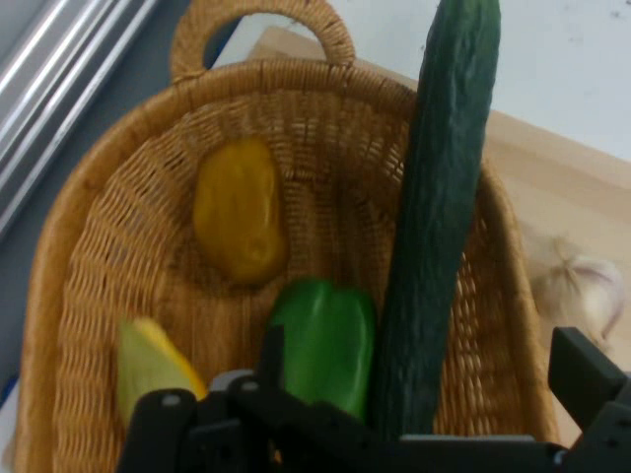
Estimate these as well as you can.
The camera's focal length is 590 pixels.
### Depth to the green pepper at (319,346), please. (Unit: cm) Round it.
31 cm

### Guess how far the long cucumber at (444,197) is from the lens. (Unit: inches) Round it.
12 in

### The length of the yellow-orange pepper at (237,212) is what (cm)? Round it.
9 cm

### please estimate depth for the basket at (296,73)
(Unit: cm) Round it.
36 cm

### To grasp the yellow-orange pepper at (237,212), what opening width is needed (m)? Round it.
0.05 m

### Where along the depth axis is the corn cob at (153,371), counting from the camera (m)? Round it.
0.32 m

